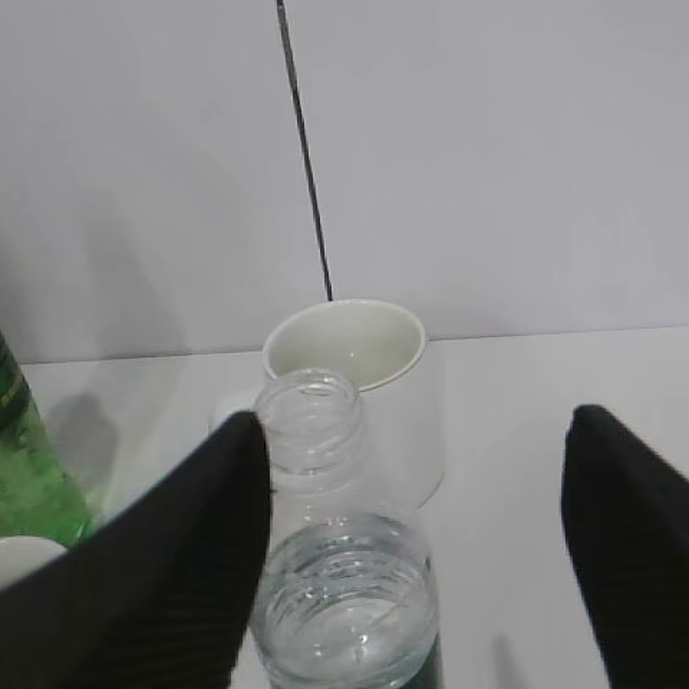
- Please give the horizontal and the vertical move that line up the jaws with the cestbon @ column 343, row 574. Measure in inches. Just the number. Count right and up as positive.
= (-0.8, -2.6)
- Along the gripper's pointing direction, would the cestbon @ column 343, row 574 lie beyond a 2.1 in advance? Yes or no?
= no
